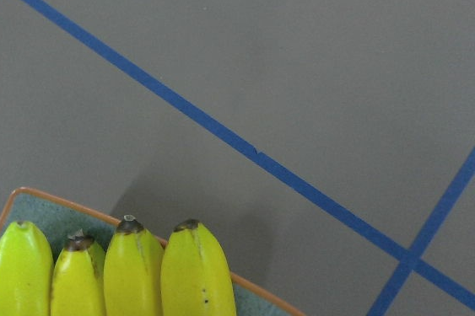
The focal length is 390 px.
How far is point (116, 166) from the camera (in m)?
0.329
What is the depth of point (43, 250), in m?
0.248
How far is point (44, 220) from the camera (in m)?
0.273
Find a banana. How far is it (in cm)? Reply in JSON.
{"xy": [197, 286], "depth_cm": 22.8}
